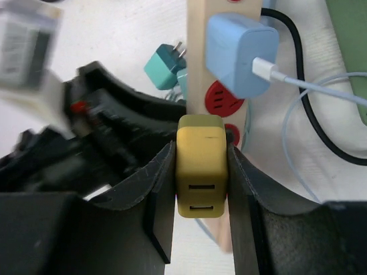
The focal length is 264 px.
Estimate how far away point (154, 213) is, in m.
0.076
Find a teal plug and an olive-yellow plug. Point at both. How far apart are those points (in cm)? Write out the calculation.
Teal plug: at (162, 65), depth ≈ 32.2 cm
Olive-yellow plug: at (200, 174), depth ≈ 12.1 cm
Offset in the image plane ≈ 10.4 cm
Depth offset = 32.2 - 12.1 = 20.1 cm
Total distance = √(offset in the image plane² + depth offset²) = √(10.4² + 20.1²) = 22.6 cm
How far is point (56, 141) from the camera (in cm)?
17.1
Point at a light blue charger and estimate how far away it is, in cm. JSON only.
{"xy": [239, 54], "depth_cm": 14.5}
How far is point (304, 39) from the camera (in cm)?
26.6
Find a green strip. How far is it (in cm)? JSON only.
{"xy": [362, 28], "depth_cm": 21.9}
